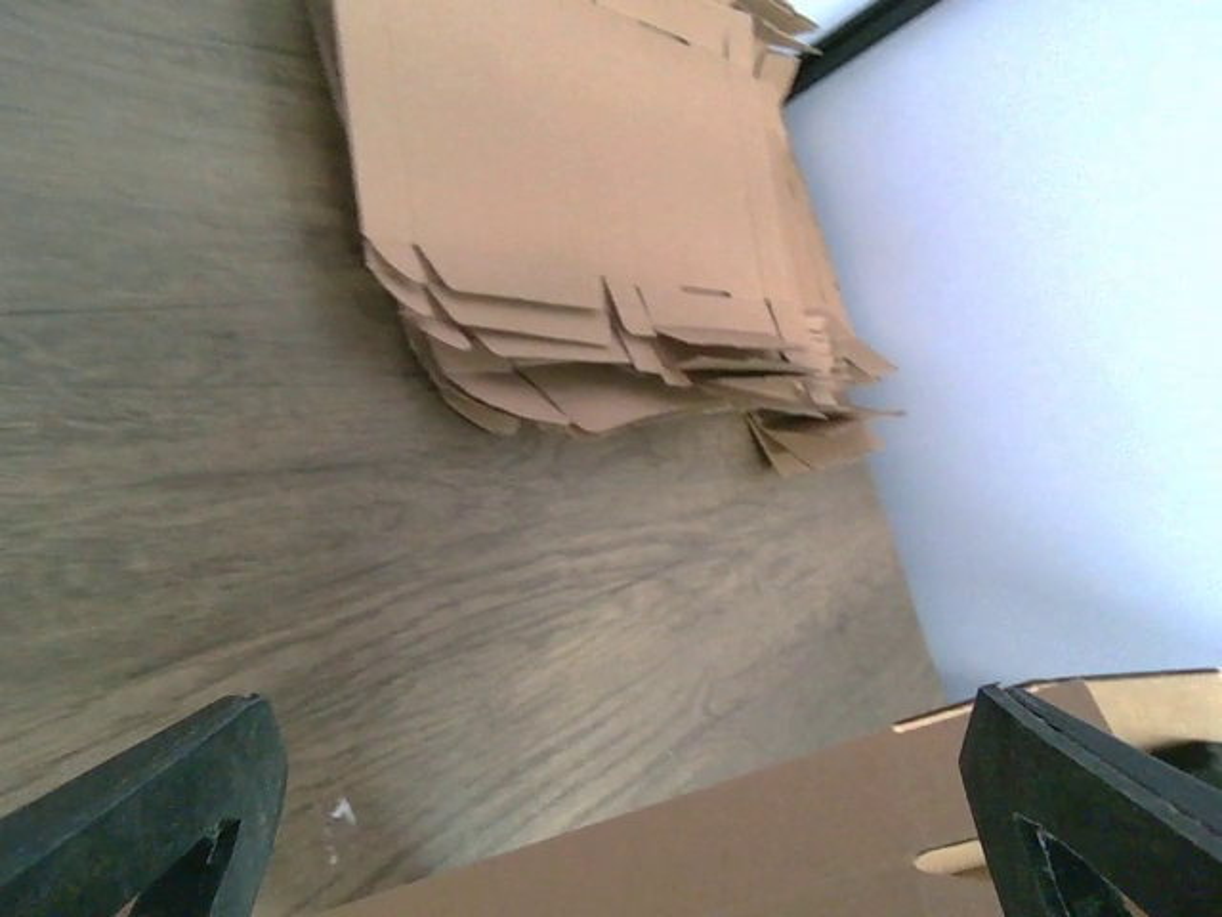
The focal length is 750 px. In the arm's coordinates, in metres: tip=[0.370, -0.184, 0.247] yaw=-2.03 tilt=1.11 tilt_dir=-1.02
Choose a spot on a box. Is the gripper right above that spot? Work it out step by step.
Box: at (860, 826)
Going straight down, the gripper lands at: (104, 783)
Offset right in the image ≈ 0.094 m
Offset up in the image ≈ -0.012 m
Image right, in the arm's axes = (cos(yaw), sin(yaw)) = (cos(-2.03), sin(-2.03)) = (-0.443, -0.896)
Image up, in the arm's axes = (-sin(yaw), cos(yaw)) = (0.896, -0.443)
Move = offset right × image right + offset up × image up = 0.094 × (-0.443, -0.896) + (-0.012) × (0.896, -0.443) = (-0.052, -0.079) m
New position = tip + move = (0.370, -0.184) + (-0.052, -0.079) = (0.318, -0.263) m
Distance to move = √((-0.052)² + (-0.079)²) = 0.095 m
Lined up (within 0.02 m)? 0.095 ≥ 0.02, so no
